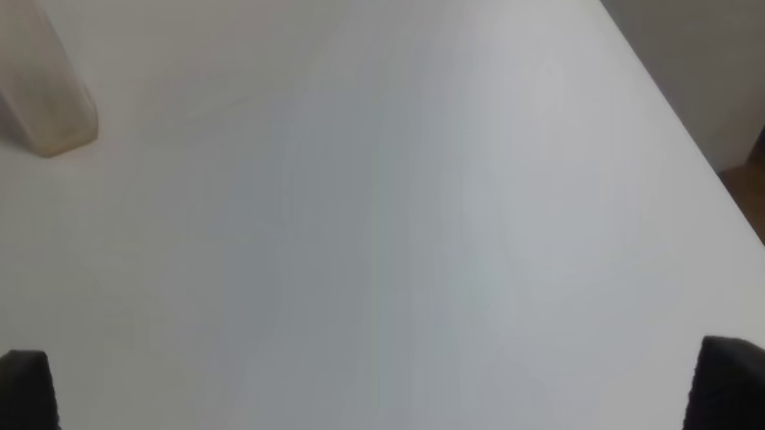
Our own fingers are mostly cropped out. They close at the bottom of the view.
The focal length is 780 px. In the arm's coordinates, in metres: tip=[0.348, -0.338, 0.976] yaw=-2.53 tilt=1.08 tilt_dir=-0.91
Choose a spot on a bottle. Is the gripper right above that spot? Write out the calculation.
Bottle: at (21, 53)
Going straight down, the gripper lands: below the picture
Error right in the picture ≈ -0.198 m
Error up in the picture ≈ 0.298 m
Picture right, in the arm's axes = (cos(yaw), sin(yaw)) = (cos(-2.53), sin(-2.53)) = (-0.819, -0.574)
Picture up, in the arm's axes = (-sin(yaw), cos(yaw)) = (0.574, -0.819)
Move = error right · picture right + error up · picture up = -0.198 · (-0.819, -0.574) + 0.298 · (0.574, -0.819) = (0.333, -0.130) m
Target = tip + move = (0.348, -0.338) + (0.333, -0.130) = (0.681, -0.468) m
Length of the move = √(0.333² + (-0.130)²) = 0.357 m
Lined up (within 0.02 m)? 0.357 ≥ 0.02, so no
